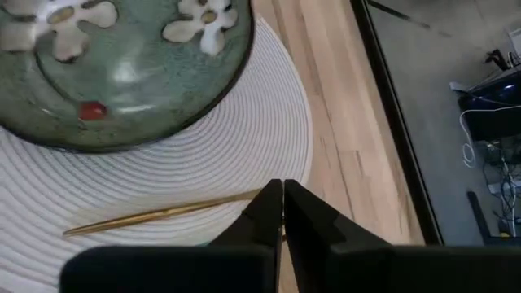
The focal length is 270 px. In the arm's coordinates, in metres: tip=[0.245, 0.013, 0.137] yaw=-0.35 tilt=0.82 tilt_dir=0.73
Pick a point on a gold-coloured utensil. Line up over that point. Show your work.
Gold-coloured utensil: pixel (155, 215)
Going straight down, the gripper lands at: (193, 218)
Error right in the image ≈ -0.033 m
Error up in the image ≈ 0.001 m
Image right, in the arm's axes = (cos(yaw), sin(yaw)) = (cos(-0.35), sin(-0.35)) = (0.939, -0.343)
Image up, in the arm's axes = (-sin(yaw), cos(yaw)) = (0.343, 0.939)
Move = error right * image right + error up * image up = -0.033 * (0.939, -0.343) + 0.001 * (0.343, 0.939) = (-0.031, 0.012) m
Target = tip + move = (0.245, 0.013) + (-0.031, 0.012) = (0.214, 0.025) m
Distance to move = sqrt((-0.031)^2 + 0.012^2) = 0.033 m
Lined up before moving (within 0.02 m)? 0.033 >= 0.02, so no
